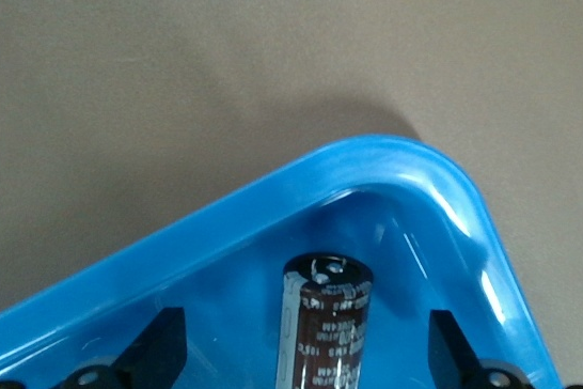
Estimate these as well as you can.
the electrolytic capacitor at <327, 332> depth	0.127 m
